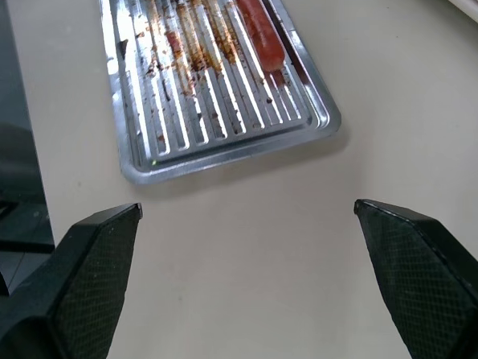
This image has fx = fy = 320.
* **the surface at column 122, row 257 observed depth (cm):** 8.3
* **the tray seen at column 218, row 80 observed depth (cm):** 23.4
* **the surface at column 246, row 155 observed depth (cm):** 20.8
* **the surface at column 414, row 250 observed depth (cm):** 7.2
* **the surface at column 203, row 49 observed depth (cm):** 24.6
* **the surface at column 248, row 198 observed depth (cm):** 20.8
